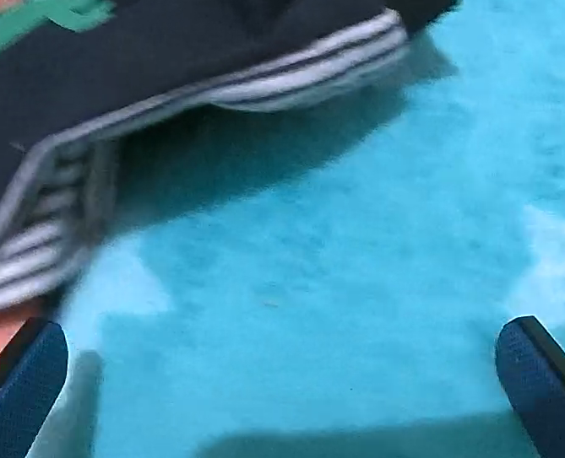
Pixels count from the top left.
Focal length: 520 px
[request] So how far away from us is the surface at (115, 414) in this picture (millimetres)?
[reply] 124
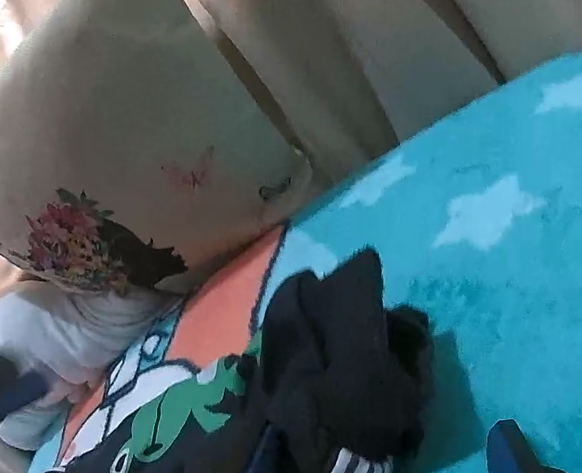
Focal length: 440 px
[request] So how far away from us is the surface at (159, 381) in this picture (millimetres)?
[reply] 351
